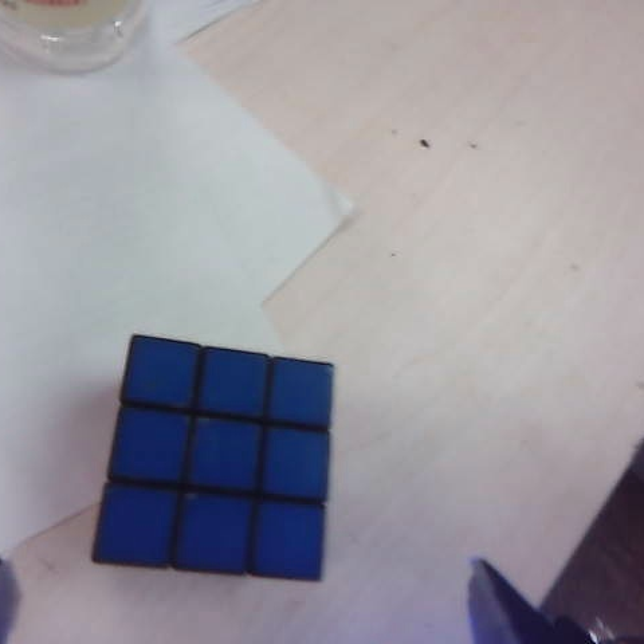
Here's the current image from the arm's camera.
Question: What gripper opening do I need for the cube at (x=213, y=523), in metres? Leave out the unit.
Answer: 0.017

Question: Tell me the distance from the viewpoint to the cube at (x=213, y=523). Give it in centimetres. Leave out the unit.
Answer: 15.0

